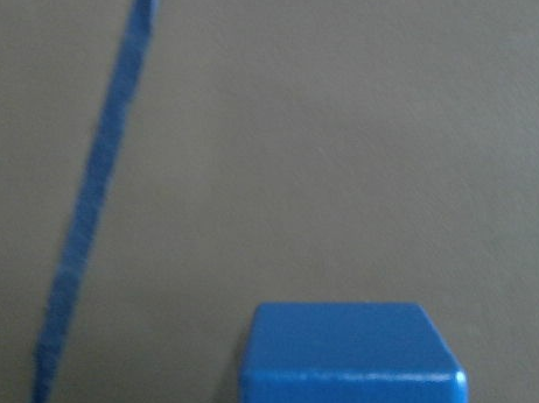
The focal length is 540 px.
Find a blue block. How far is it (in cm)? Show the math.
Location: (324, 365)
Opposite edges: (243, 364), (457, 364)
Apparent size = 457 - 243 = 214 px
True size ≈ 4.2 cm
Depth = focal length · true size / apparent size = 540 · 4.2 / 214 = 10.6 cm
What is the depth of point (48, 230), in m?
0.189
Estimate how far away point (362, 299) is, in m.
0.184
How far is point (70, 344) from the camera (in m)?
0.189
